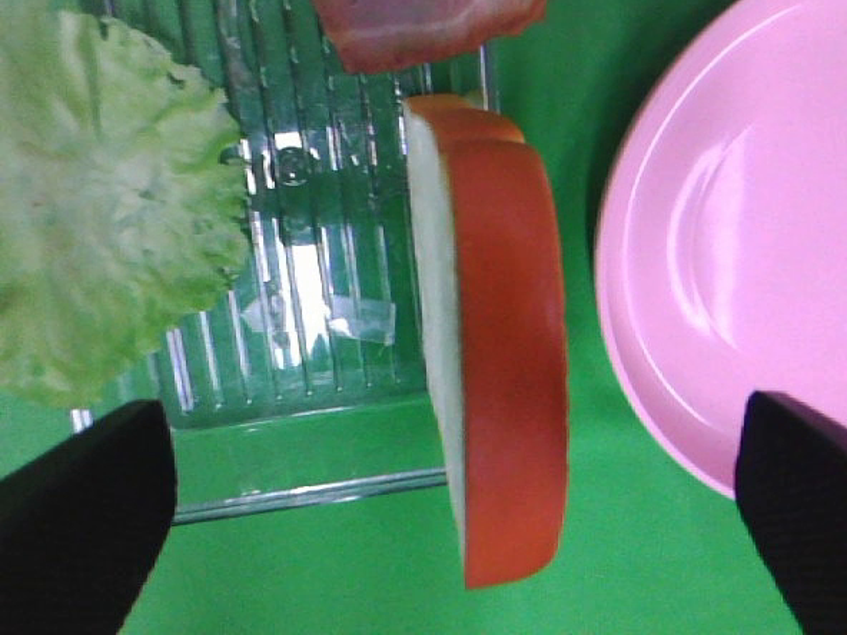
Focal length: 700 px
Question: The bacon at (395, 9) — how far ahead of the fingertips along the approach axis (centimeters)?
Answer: 14.3 centimeters.

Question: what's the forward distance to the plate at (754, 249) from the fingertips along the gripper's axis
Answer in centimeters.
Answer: 14.5 centimeters.

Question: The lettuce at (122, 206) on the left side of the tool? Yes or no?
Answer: Yes.

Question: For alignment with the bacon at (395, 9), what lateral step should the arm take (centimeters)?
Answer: 1.7 centimeters left.

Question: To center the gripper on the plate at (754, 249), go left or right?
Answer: Right.

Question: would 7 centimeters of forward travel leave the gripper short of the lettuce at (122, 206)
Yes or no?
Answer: Yes.

